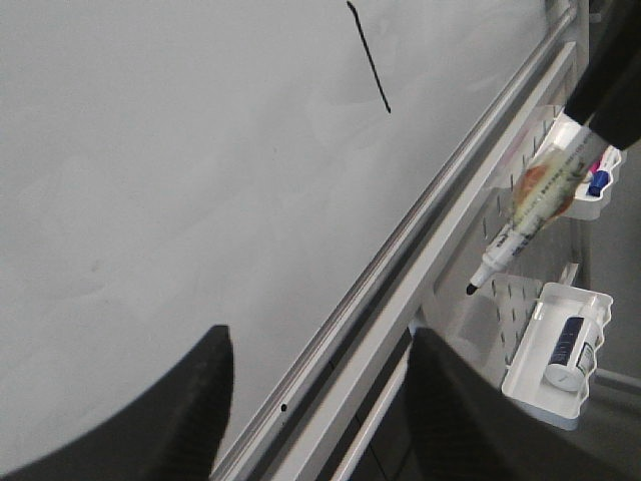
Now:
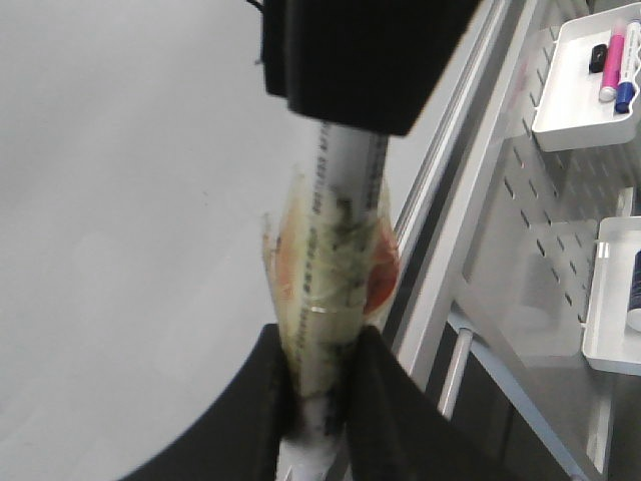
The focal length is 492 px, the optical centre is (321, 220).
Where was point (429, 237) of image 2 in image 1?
[416, 248]
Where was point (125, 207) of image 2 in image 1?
[222, 143]
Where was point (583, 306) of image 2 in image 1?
[511, 351]
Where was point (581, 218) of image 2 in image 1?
[531, 277]
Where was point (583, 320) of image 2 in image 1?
[509, 362]
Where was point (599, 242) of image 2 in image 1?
[539, 301]
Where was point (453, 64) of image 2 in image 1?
[472, 111]
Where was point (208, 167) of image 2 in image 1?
[283, 133]
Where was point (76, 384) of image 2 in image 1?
[156, 266]
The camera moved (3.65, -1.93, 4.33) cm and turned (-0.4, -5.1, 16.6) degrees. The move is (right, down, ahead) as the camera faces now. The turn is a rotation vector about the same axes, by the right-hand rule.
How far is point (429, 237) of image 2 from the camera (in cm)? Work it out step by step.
In image 1: (416, 248)
Lens distortion: small
Corrected for the turn = (416, 248) rotated by (0.4, 5.1, -16.6) degrees = (465, 210)
Parallax in x = 465 − 429 = 36 px
Pixels from centre = 465 − 321 = 144 px
Depth = (focal length × move right − pixels from centre × move ahead) ÷ parallax = (492 × 3.65 − 144 × 4.33) ÷ 36 = (1795.8 − 623.52) ÷ 36 = 1172.28 ÷ 36 = 32.6 cm
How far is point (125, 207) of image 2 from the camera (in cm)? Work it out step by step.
In image 1: (222, 143)
Lens distortion: small
Corrected for the turn = (222, 143) rotated by (0.4, 5.1, -16.6) degrees = (248, 166)
Parallax in x = 248 − 125 = 123 px
Pixels from centre = 248 − 321 = -73 px
Depth = (focal length × move right − pixels from centre × move ahead) ÷ parallax = (492 × 3.65 − (-73) × 4.33) ÷ 123 = (1795.8 − (-316.09)) ÷ 123 = 2111.89 ÷ 123 = 17.2 cm
